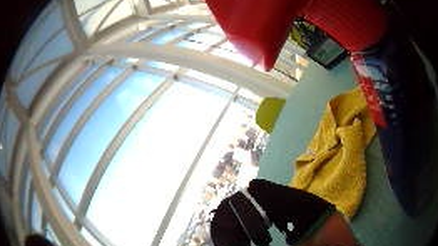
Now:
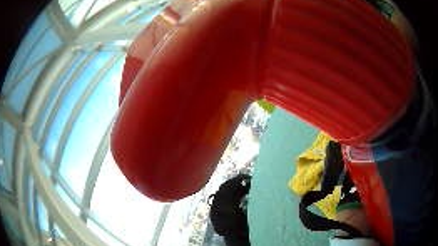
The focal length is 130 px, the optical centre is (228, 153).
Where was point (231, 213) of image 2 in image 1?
[232, 227]
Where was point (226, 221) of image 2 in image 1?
[226, 235]
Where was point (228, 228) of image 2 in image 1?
[228, 244]
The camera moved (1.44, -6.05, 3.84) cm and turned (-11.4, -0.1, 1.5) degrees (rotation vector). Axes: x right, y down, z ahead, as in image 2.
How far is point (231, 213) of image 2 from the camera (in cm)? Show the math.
In image 1: (232, 227)
Lens distortion: too large to triangulate
Depth ≈ 74.2 cm
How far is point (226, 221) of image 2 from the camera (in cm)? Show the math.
In image 1: (226, 235)
Lens distortion: too large to triangulate
Depth ≈ 72.3 cm
